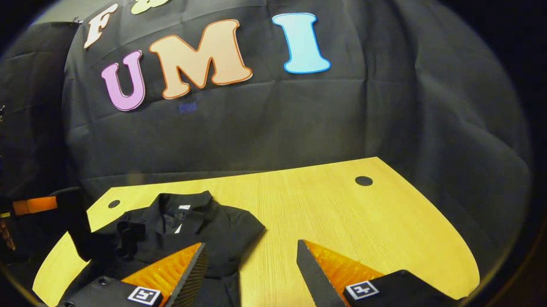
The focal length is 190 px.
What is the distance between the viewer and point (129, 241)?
0.943 feet

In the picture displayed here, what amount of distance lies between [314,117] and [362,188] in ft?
1.03

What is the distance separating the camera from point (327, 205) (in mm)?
441

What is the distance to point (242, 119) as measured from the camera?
0.68m

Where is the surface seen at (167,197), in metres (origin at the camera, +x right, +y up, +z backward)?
(-0.318, -0.144, -0.507)

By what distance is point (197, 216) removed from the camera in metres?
0.40

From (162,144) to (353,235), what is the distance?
0.79 m

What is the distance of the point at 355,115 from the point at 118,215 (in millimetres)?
892

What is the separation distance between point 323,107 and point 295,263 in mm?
553

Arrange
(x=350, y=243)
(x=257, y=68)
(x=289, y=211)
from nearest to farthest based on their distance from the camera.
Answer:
(x=350, y=243), (x=289, y=211), (x=257, y=68)

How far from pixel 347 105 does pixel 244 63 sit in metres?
0.39

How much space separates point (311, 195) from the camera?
1.622 feet

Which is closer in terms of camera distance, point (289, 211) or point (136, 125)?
point (289, 211)

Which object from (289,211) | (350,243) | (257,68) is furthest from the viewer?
(257,68)

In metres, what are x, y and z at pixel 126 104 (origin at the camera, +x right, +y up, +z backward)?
(-0.651, 0.289, -0.674)

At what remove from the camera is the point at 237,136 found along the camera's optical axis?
70.8 cm

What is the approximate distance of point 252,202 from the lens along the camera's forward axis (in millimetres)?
491

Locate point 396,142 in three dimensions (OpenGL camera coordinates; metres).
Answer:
(0.486, 0.069, -0.653)

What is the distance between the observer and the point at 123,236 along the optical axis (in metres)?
0.28

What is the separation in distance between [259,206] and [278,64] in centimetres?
52.2

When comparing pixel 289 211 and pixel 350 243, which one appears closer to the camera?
pixel 350 243

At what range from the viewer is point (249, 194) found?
52.8cm

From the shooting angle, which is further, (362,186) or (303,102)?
(303,102)
